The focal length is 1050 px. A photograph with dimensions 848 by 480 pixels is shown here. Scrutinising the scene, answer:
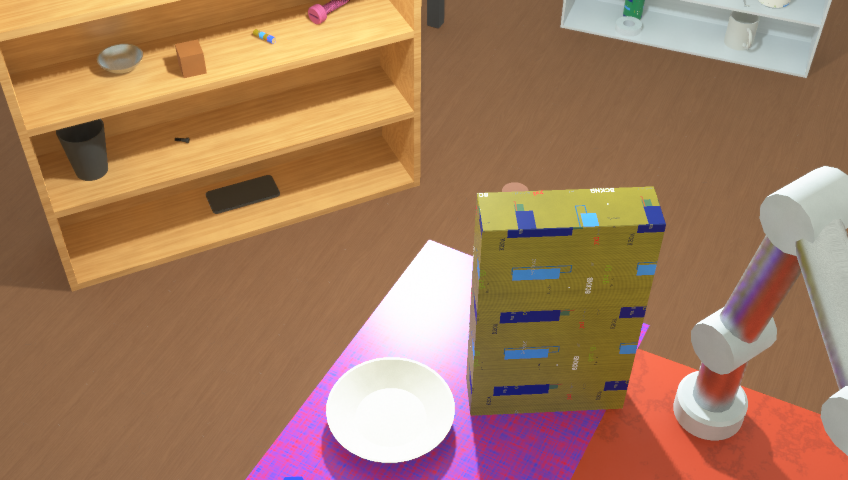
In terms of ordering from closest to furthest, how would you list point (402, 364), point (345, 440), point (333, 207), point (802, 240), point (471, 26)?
point (802, 240) → point (345, 440) → point (402, 364) → point (333, 207) → point (471, 26)

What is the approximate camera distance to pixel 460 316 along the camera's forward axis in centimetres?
135.0

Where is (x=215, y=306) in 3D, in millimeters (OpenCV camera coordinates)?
(-431, 137, 2174)

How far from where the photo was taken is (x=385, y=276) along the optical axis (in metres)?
2.24

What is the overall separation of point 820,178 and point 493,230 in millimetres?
305

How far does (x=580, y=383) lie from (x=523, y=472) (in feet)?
0.40

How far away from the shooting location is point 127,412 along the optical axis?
6.511ft

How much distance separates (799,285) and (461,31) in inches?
45.98

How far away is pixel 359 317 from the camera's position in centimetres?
215.5

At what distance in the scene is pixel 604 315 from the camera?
3.693 feet

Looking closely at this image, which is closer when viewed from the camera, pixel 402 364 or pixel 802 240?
pixel 802 240

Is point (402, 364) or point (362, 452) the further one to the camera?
point (402, 364)

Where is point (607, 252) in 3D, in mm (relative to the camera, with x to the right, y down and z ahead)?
(184, 13, 1056)

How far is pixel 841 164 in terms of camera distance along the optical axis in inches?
98.61

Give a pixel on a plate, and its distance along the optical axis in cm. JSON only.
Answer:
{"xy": [390, 409], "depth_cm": 124.2}

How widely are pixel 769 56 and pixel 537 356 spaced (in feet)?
6.30

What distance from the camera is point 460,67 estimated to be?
9.089 ft

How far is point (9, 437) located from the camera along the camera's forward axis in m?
1.94
